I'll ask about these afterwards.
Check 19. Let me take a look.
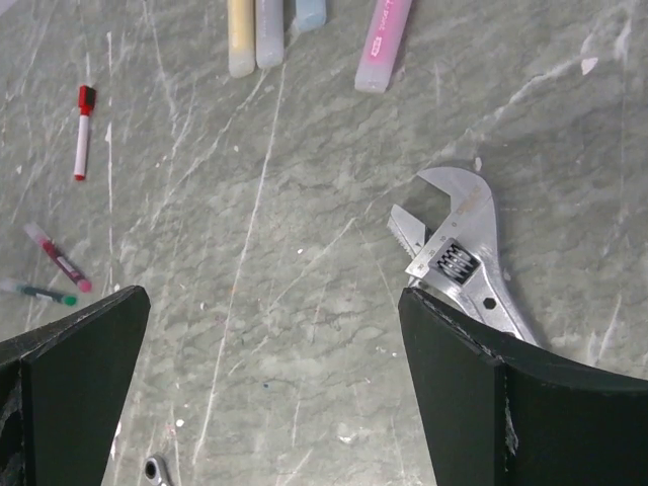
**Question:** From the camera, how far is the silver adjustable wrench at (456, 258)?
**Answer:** 25.3 cm

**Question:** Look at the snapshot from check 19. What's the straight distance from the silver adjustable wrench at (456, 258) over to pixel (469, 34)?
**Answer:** 14.2 cm

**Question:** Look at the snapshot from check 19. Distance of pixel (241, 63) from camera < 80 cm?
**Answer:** yes

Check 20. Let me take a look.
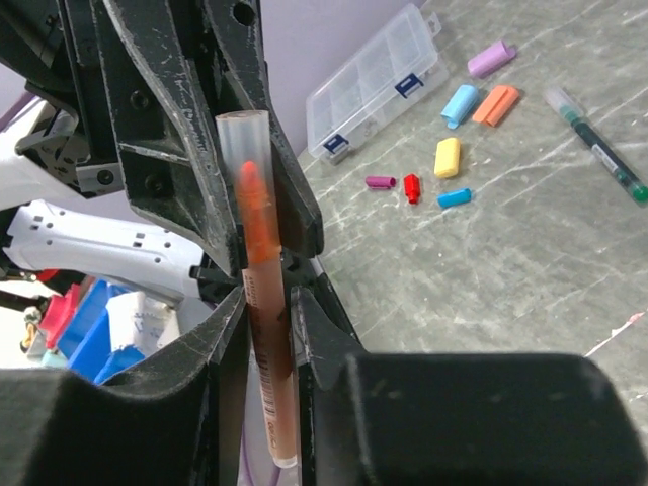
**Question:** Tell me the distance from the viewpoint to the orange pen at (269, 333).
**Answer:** 12.8 cm

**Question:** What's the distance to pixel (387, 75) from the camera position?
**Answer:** 54.8 cm

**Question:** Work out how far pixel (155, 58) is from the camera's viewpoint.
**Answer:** 12.0 cm

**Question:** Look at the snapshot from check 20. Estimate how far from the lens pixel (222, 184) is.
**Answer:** 10.8 cm

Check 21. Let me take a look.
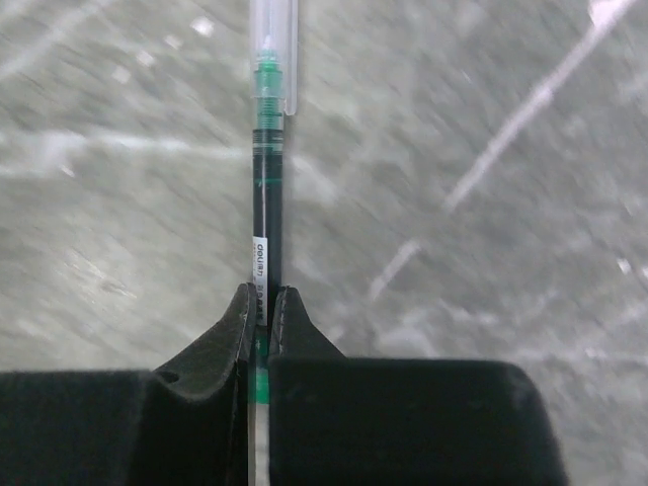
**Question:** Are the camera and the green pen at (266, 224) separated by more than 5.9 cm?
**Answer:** yes

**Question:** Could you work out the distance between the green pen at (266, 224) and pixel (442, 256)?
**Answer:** 6.5 cm

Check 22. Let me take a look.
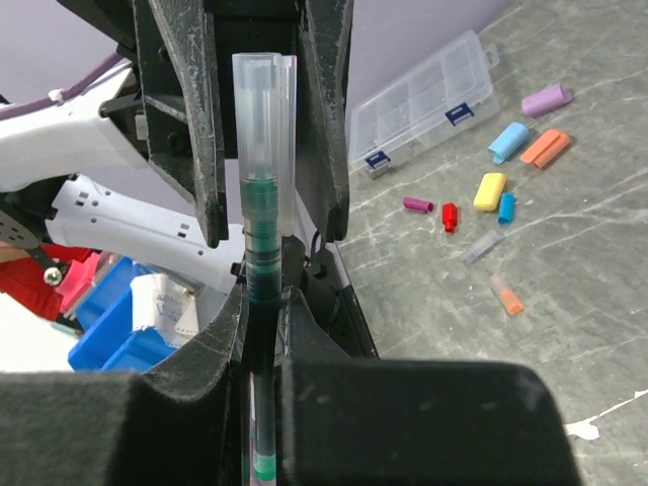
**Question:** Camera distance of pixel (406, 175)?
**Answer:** 59.4 cm

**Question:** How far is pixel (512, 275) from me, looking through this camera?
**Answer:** 41.8 cm

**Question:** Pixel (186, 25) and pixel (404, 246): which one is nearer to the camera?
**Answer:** pixel (186, 25)

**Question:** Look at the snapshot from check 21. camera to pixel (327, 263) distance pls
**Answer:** 15.5 cm

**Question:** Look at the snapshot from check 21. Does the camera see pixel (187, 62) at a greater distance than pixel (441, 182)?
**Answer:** no

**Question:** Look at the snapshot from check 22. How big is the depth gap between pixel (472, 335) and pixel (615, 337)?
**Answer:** 7.5 cm

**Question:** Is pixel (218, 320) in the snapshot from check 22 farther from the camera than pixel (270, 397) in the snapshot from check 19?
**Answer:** no

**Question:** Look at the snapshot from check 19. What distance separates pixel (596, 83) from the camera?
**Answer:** 24.4 cm

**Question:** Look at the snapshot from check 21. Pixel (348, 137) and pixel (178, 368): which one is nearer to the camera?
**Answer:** pixel (178, 368)

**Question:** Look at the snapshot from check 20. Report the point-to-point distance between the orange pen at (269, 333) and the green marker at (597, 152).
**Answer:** 33.3 cm

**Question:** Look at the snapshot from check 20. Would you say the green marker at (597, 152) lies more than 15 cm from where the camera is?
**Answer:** yes

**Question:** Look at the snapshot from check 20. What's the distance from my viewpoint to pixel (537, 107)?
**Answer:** 42.2 cm

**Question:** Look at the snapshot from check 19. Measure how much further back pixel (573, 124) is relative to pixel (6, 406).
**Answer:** 17.4 cm

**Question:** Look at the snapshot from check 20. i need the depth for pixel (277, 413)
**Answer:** 14.1 cm

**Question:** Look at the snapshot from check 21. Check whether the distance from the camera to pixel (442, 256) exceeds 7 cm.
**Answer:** yes

